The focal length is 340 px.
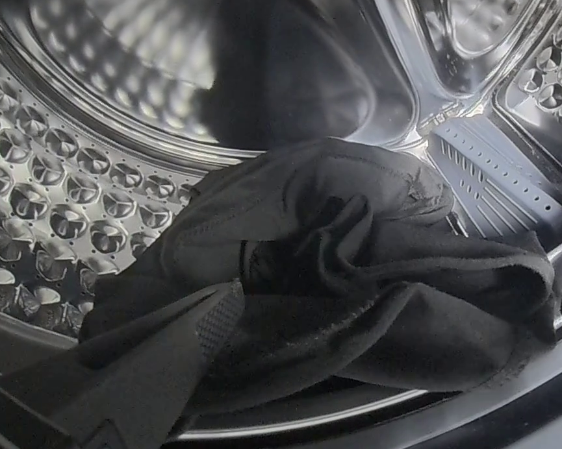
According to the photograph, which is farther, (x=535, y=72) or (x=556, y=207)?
(x=535, y=72)

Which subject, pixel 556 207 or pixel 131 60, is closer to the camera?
pixel 556 207

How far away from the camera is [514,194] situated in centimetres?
18.3

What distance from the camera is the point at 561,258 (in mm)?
115

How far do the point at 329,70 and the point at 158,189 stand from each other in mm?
158

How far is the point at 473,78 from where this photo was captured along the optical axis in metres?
0.26

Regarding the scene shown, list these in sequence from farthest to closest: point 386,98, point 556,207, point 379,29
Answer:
point 386,98, point 379,29, point 556,207

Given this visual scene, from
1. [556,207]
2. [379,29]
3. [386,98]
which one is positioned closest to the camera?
[556,207]

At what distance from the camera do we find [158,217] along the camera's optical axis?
24.5cm

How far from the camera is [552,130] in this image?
8.40 inches

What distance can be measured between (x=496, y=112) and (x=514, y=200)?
0.14 metres

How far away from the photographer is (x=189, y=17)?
207 mm

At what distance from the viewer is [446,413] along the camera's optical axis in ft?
0.34

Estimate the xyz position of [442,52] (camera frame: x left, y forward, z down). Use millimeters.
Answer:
(-129, 232, -141)

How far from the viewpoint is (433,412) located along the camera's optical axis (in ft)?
0.34

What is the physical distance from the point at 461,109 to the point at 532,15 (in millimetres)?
119

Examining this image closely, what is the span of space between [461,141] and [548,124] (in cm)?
8.8

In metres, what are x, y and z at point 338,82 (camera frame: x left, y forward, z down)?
(-0.043, 0.256, -0.114)

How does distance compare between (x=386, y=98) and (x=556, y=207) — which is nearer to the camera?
(x=556, y=207)

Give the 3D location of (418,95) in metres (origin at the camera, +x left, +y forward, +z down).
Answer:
(-0.118, 0.265, -0.112)

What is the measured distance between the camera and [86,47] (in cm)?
21.7

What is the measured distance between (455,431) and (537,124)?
261 mm

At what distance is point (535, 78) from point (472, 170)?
0.12m
